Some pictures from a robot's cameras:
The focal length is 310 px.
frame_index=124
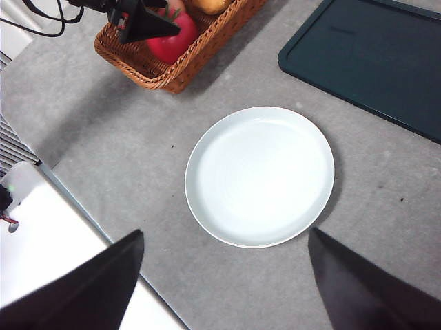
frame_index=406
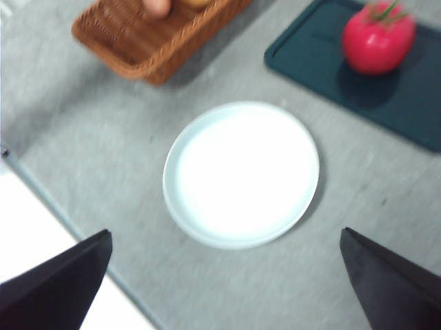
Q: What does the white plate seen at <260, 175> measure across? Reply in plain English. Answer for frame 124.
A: Best guess: 18.5 centimetres.
